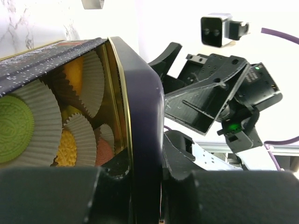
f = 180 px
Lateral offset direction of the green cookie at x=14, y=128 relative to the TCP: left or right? Left
